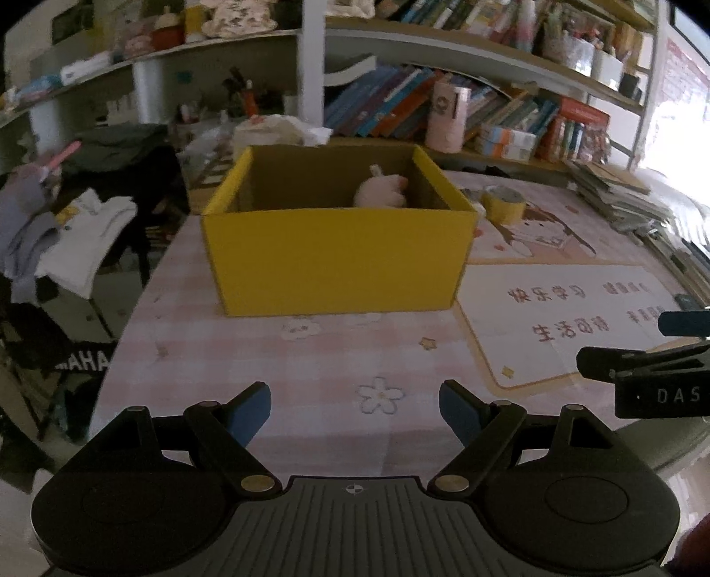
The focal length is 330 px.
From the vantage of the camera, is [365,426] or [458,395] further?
[365,426]

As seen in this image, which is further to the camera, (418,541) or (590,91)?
(590,91)

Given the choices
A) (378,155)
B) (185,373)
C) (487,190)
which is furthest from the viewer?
(487,190)

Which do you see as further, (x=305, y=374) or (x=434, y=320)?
(x=434, y=320)

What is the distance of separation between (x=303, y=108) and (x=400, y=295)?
49.4 centimetres

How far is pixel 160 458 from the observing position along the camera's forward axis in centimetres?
6.1

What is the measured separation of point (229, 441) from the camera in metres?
0.074

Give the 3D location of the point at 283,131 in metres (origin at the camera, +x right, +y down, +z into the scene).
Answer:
(-0.114, -0.272, 0.456)

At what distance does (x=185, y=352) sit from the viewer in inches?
11.32

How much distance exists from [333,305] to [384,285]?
0.178 ft

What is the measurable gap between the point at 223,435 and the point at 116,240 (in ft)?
1.727

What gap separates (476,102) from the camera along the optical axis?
0.666 meters

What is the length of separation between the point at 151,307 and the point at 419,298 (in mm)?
301

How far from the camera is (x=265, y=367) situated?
283 mm

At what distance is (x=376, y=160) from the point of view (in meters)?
0.431

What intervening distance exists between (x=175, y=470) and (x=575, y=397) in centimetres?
33.8

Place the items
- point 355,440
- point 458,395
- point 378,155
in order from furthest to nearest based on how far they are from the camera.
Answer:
point 378,155, point 355,440, point 458,395

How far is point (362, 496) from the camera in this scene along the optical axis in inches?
2.22

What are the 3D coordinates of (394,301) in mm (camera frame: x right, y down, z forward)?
(38, -5, 332)

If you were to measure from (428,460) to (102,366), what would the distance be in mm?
940

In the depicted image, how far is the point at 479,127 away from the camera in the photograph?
2.298ft

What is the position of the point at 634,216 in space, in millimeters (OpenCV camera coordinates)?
(683, -222, 578)

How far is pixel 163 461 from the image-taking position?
0.061 m
